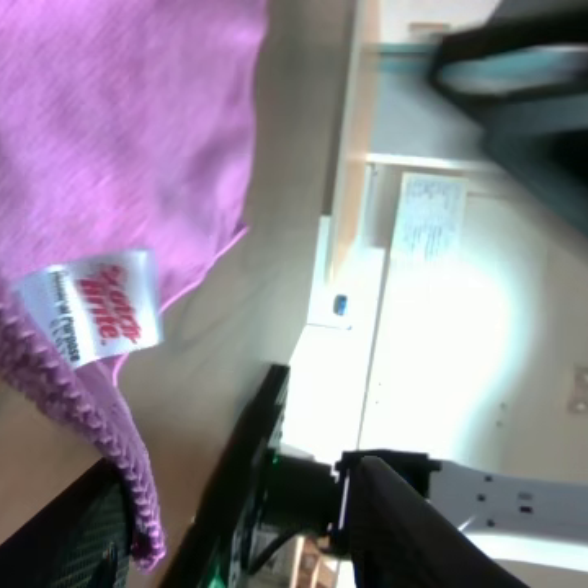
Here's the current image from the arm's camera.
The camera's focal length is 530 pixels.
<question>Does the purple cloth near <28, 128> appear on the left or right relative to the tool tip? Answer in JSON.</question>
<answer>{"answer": "left"}</answer>
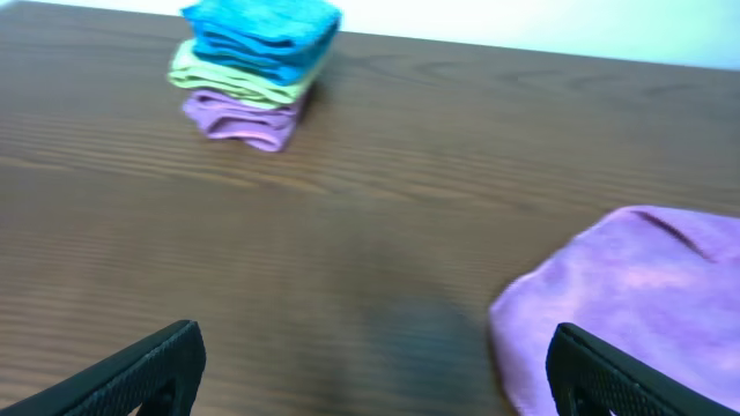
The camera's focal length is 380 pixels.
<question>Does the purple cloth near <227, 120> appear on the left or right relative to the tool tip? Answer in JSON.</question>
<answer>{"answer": "left"}</answer>
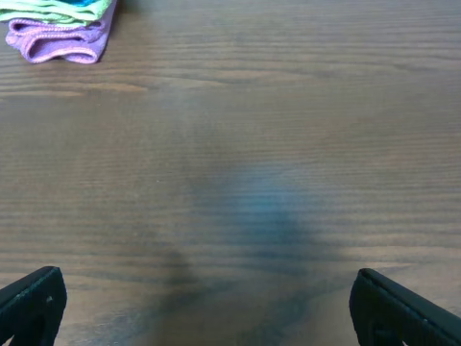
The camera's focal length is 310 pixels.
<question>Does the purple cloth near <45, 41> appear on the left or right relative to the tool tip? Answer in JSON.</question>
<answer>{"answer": "left"}</answer>
